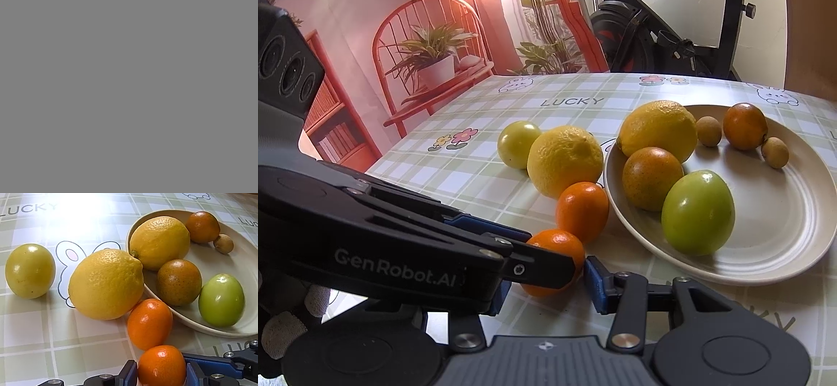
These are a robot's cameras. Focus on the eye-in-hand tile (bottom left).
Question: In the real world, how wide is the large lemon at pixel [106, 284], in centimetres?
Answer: 5.8 centimetres.

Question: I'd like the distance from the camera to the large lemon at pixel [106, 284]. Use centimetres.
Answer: 16.0 centimetres.

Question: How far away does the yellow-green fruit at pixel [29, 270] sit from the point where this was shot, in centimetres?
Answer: 16.2 centimetres.

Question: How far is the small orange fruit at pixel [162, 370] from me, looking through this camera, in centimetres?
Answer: 14.6 centimetres.

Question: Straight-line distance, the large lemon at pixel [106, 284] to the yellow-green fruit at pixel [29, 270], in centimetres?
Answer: 6.5 centimetres.

